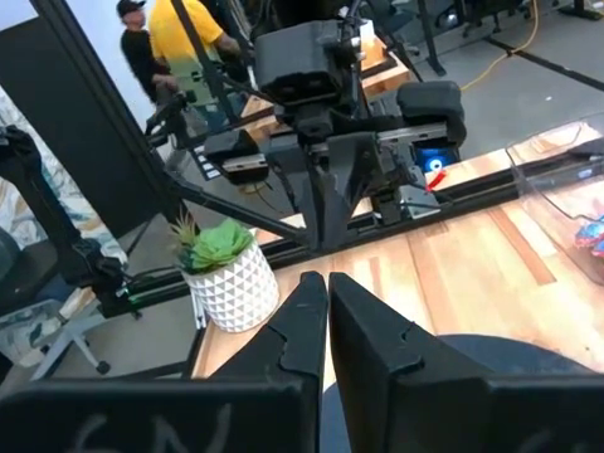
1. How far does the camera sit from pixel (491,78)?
roughly 340 cm
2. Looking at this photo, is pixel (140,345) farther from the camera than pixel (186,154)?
yes
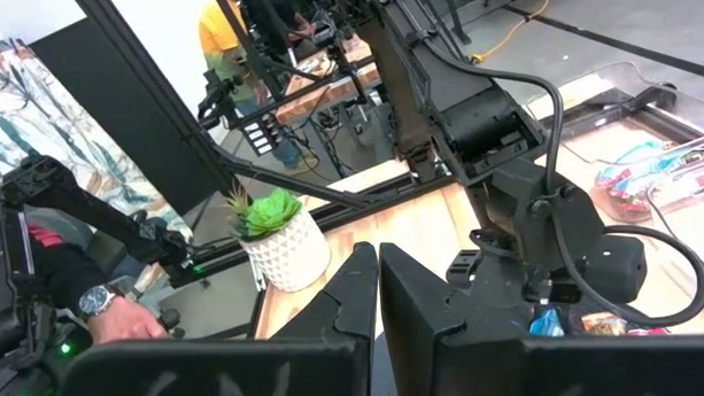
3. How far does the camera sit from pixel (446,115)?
roughly 33 cm
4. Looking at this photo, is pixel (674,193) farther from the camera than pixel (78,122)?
no
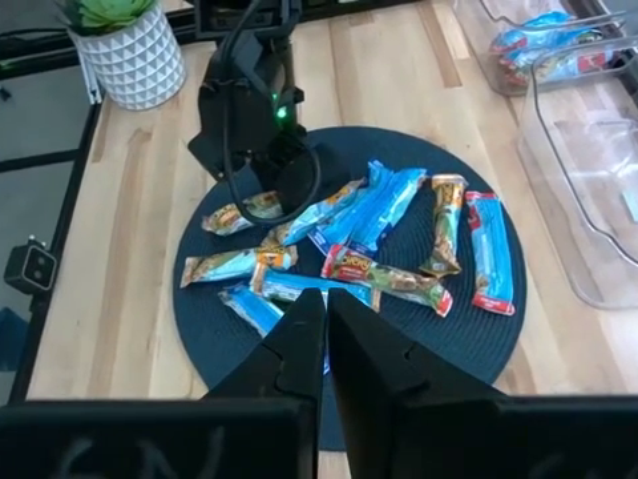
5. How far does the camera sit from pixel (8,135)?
roughly 194 cm
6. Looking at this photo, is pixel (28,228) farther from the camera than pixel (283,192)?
yes
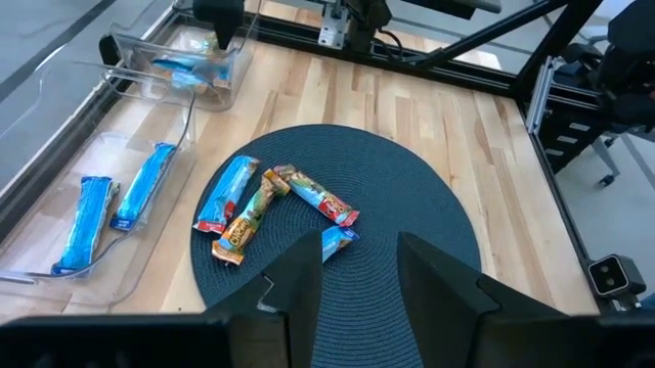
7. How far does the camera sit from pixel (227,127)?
roughly 51 cm
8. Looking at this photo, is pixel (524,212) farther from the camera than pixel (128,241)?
yes
